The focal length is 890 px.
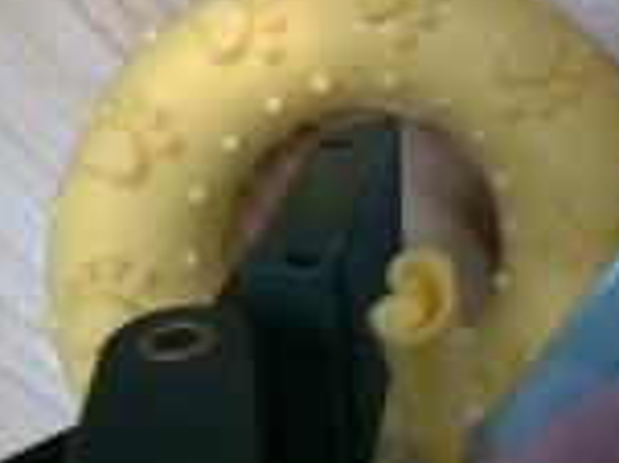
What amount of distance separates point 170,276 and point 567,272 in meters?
0.041

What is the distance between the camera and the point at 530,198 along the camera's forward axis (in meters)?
0.088

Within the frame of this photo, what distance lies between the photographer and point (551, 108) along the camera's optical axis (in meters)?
0.089

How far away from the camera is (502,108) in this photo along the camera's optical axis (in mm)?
95

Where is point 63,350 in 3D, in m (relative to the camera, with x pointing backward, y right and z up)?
(-0.100, -0.024, -0.012)

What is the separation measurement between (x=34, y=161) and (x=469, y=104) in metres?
0.064

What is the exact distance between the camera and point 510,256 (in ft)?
0.292

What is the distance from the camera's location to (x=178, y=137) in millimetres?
98

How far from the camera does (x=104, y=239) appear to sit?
3.85 inches

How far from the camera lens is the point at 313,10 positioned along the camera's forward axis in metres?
0.106

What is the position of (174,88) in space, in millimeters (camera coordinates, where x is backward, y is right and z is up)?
(-100, -14, 16)

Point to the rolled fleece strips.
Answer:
(596, 370)

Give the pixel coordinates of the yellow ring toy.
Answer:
[342, 30]

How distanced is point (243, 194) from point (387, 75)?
0.021m

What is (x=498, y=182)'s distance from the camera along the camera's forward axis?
95 mm

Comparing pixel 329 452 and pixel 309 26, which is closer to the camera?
pixel 329 452

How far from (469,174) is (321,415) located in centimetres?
5.0
